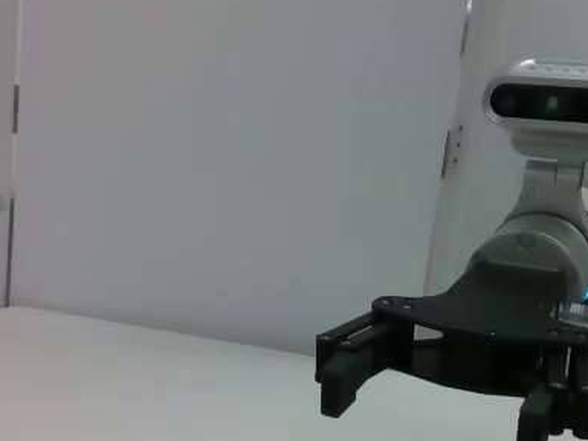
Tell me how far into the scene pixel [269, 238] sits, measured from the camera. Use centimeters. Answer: Depth: 87.1 centimeters.
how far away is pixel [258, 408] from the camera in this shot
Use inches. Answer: Pixel [258, 408] sits about 27.8 inches away.
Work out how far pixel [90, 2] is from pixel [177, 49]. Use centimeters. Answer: 8.7 centimeters
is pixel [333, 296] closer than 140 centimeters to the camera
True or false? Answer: True
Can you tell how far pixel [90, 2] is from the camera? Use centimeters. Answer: Somewhere near 85.6 centimeters.
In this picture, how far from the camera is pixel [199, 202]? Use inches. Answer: Depth: 34.3 inches.
